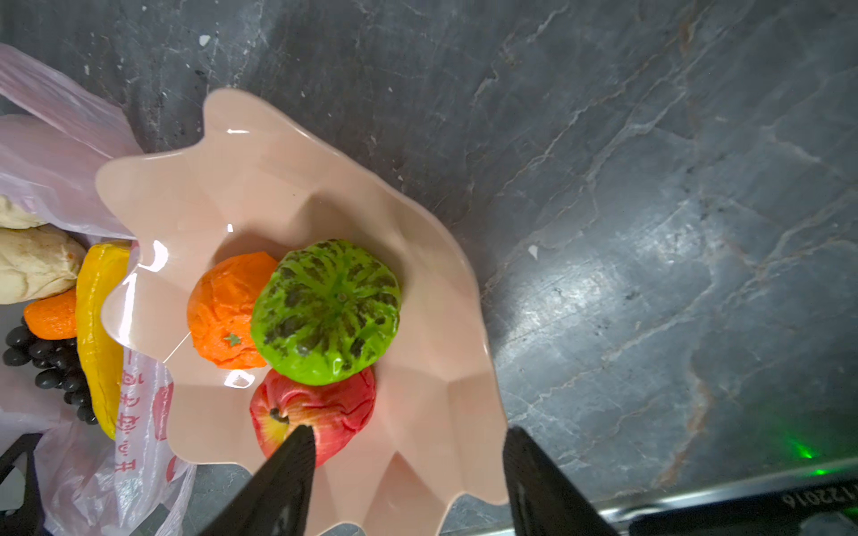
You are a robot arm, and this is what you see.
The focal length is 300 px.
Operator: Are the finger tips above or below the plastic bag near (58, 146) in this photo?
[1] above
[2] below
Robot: [2] below
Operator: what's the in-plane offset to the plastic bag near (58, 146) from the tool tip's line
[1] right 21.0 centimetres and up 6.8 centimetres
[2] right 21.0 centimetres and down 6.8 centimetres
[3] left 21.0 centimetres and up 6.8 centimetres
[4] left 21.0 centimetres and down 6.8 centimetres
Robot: [3] left 21.0 centimetres and up 6.8 centimetres
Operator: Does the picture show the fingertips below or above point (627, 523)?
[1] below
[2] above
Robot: [2] above
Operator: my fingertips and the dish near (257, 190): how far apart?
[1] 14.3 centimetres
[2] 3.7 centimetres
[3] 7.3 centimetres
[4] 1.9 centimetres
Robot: [1] 14.3 centimetres
